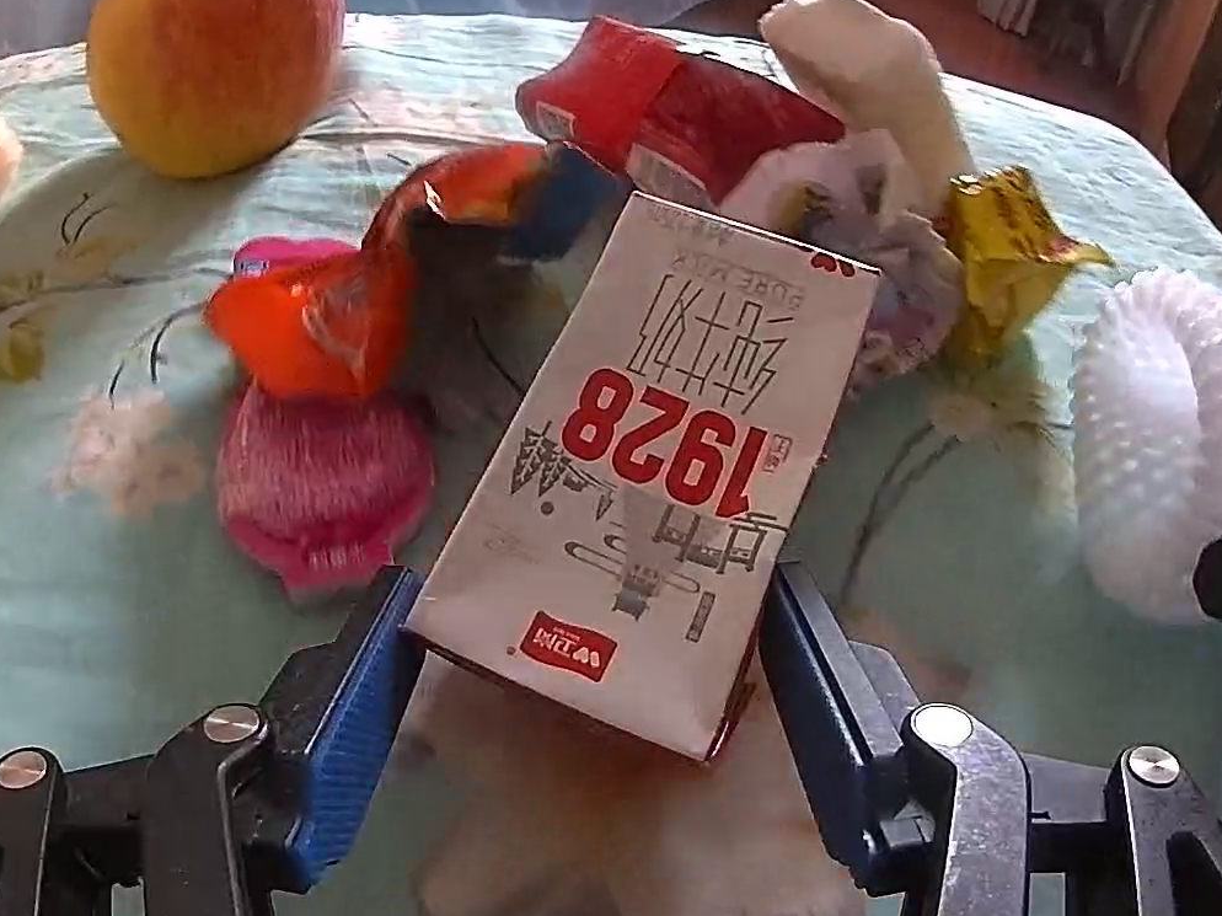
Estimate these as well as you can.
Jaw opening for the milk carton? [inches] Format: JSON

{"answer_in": 1.7}

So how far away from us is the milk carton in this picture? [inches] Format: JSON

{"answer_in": 4.2}

